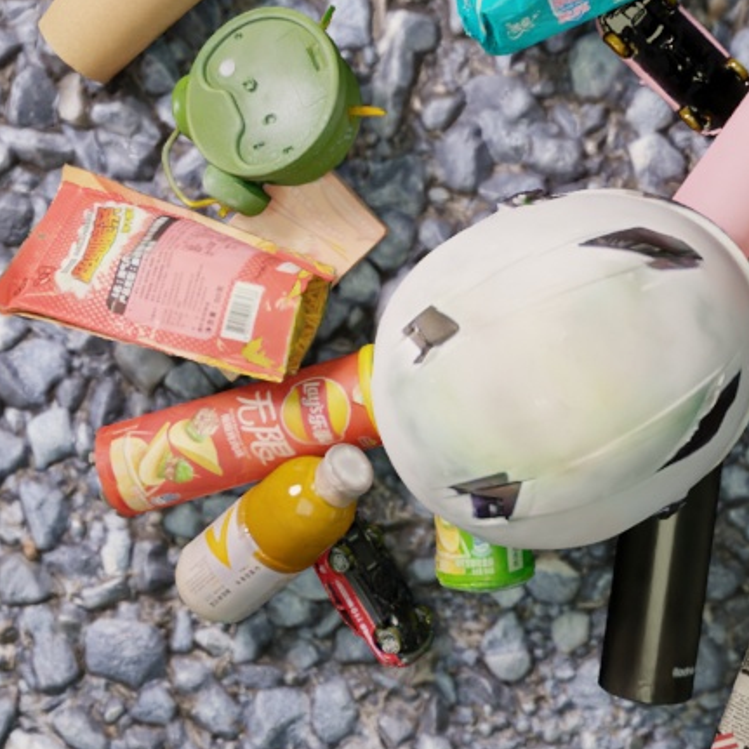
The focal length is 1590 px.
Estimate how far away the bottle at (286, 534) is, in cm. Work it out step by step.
Edges: (184, 602), (366, 456)
Actual size parallel to the image plane ≈ 16.1 cm
Size in pixels = √((366 - 184)² + (602 - 456)²) = 233 px
Depth = focal length × actual size / size in pixels = 1590 × 16.1 / 233 = 109.9 cm
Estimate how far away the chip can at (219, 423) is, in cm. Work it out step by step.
Edges: (99, 480), (370, 395)
Actual size parallel to the image plane ≈ 20.0 cm
Size in pixels = √((370 - 99)² + (480 - 395)²) = 284 px
Depth = focal length × actual size / size in pixels = 1590 × 20.0 / 284 = 112.0 cm
